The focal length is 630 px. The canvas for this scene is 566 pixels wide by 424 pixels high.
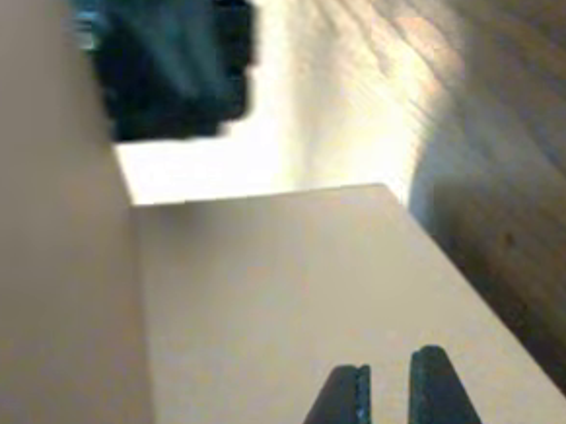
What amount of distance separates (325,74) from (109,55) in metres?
0.180

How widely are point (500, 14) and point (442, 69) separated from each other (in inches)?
1.62

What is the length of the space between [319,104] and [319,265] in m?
0.193

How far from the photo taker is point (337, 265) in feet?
0.669

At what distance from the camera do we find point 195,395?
159 millimetres

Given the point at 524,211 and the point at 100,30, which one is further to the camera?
the point at 100,30

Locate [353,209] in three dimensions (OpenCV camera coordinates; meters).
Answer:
(0.026, -0.001, 0.233)

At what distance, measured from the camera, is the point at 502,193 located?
187 millimetres

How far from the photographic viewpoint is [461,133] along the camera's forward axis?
210mm

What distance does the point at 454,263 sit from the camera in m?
0.220

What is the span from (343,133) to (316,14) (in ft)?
0.285

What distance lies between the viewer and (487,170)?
195mm

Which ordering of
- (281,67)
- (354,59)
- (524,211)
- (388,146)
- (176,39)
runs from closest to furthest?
(524,211), (176,39), (388,146), (354,59), (281,67)

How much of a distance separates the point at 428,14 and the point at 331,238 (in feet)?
0.302

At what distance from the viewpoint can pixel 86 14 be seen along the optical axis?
207 mm

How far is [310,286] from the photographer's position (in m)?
0.194

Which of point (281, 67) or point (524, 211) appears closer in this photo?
point (524, 211)

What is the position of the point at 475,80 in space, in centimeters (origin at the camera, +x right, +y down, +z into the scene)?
(6.3, -4.3, 19.9)

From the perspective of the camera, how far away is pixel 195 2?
8.67 inches

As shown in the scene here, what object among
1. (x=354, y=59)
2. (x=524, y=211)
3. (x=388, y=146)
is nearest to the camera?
(x=524, y=211)

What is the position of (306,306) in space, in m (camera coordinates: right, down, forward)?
(0.007, 0.027, 0.186)

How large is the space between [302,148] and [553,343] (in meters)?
0.273

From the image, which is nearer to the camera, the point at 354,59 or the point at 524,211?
the point at 524,211
